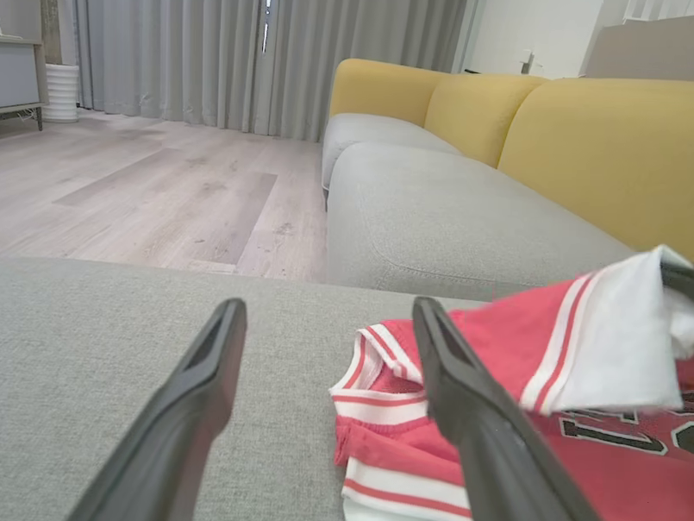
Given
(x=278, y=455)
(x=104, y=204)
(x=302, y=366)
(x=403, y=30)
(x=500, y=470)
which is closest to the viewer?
(x=500, y=470)

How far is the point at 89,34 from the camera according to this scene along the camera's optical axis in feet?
10.383

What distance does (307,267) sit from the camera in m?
1.314

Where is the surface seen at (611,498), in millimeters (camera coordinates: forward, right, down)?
(203, 130, 117)

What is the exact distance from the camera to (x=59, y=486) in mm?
175

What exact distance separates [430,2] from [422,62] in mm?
420

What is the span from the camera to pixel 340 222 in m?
0.961

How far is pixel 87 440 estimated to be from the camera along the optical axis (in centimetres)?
19.9

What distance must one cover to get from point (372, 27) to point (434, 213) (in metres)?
3.061

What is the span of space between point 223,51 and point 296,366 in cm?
358.9

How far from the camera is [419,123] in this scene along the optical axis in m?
2.710

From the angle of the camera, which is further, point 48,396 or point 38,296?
point 38,296

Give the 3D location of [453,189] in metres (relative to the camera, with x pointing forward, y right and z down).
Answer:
(0.945, 0.234, -0.156)

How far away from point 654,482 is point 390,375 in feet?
0.474

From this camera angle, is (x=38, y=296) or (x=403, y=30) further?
(x=403, y=30)

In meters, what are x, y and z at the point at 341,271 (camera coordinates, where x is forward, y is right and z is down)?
(0.743, -0.010, 0.019)

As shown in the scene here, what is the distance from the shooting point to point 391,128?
2.128 m

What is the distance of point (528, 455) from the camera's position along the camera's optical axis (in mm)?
63

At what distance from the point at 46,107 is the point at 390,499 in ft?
10.834

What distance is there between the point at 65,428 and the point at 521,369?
0.812 feet

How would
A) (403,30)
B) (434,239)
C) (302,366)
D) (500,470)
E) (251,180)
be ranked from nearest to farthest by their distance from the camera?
1. (500,470)
2. (302,366)
3. (434,239)
4. (251,180)
5. (403,30)

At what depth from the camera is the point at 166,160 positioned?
225.1cm

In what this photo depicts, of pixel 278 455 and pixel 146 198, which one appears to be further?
pixel 146 198
